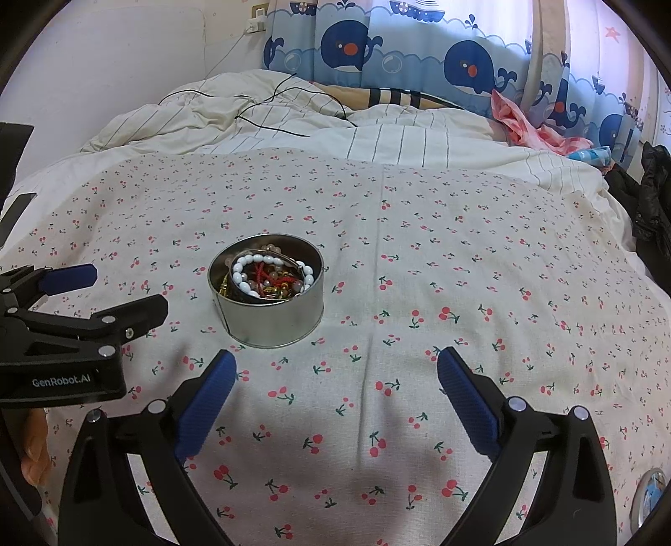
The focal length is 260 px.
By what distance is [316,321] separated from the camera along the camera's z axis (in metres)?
0.22

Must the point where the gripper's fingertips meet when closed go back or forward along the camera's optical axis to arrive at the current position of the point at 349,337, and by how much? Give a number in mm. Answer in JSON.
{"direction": "forward", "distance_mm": 68}

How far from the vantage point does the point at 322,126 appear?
640mm

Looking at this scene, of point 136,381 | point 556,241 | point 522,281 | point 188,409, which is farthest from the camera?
point 556,241

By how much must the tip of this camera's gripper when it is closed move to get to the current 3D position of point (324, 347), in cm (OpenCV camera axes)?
(-1.0, 1.4, 6.3)

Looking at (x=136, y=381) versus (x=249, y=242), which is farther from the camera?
(x=249, y=242)

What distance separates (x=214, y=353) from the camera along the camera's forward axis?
0.18 metres

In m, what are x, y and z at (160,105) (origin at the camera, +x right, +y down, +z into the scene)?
(-0.549, -0.549, 0.517)

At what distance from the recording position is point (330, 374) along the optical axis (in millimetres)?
176

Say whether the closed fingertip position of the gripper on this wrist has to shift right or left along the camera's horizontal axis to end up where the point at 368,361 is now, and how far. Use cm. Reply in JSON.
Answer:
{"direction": "right", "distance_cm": 2.2}

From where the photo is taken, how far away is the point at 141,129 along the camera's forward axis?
1.526ft

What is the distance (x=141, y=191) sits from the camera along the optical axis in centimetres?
40.5

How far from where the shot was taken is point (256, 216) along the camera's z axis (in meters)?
0.34

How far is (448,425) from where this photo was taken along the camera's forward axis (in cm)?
14.8

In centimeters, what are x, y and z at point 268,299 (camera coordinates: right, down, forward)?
(-5.1, 1.3, 19.0)

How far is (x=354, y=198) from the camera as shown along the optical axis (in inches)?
14.47

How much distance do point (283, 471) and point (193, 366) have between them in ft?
0.35

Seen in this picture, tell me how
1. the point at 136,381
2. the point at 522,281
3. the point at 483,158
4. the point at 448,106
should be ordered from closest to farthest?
the point at 136,381 → the point at 522,281 → the point at 483,158 → the point at 448,106

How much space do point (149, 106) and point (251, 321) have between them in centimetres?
77.8

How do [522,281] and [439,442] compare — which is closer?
[439,442]

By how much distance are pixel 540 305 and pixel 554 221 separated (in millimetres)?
262

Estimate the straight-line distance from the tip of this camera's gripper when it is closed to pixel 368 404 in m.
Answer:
0.06

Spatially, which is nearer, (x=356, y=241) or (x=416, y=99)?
(x=356, y=241)

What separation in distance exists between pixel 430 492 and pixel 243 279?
0.21 m

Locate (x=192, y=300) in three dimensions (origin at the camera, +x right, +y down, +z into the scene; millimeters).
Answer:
(-140, 18, 222)

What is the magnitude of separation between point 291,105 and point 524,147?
0.76 metres

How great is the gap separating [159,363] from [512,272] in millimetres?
369
